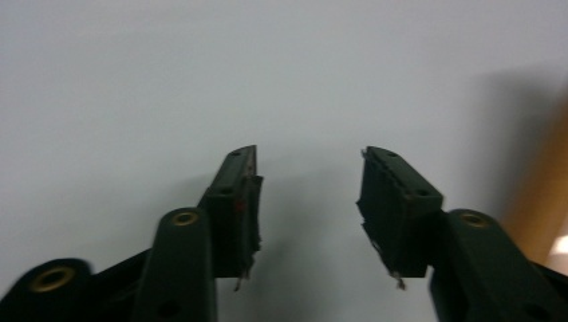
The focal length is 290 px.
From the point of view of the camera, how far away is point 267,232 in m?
0.13

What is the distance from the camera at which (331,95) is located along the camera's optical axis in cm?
17.4

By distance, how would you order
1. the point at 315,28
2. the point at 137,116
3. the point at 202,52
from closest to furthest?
the point at 137,116, the point at 202,52, the point at 315,28

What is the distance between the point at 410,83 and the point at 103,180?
0.18 meters

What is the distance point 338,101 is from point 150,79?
0.11 metres

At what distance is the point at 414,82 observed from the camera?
0.19m

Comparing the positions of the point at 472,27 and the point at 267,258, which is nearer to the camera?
the point at 267,258

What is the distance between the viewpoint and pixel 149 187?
5.32 inches

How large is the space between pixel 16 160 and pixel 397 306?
184mm

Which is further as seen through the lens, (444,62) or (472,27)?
(472,27)

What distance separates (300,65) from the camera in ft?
0.60

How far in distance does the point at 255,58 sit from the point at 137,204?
0.11 metres

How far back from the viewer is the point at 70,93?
15.6 cm

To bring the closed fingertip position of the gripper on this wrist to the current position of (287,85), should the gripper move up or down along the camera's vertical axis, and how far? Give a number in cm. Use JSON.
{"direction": "up", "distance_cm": 5.3}

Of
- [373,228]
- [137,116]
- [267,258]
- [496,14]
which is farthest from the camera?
[496,14]

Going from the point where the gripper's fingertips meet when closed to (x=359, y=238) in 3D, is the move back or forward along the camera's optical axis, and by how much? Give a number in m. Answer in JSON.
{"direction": "forward", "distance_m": 0.021}

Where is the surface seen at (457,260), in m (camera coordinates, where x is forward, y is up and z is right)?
(0.061, -0.021, 0.036)

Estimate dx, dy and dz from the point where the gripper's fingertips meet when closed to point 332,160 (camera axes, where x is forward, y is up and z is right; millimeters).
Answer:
(39, 8, 16)

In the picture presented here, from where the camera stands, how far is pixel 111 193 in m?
0.13

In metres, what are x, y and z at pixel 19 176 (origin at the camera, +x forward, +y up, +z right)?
(0.131, -0.007, -0.121)

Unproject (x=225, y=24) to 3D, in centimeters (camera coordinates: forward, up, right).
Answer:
(19.6, 9.2, -4.0)

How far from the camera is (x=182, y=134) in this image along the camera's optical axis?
150mm

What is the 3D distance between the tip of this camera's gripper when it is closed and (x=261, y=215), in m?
0.03

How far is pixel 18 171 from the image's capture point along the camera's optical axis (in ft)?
0.43

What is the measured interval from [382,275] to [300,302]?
0.04 metres

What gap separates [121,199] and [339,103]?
12.5 centimetres

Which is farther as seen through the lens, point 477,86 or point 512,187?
point 477,86
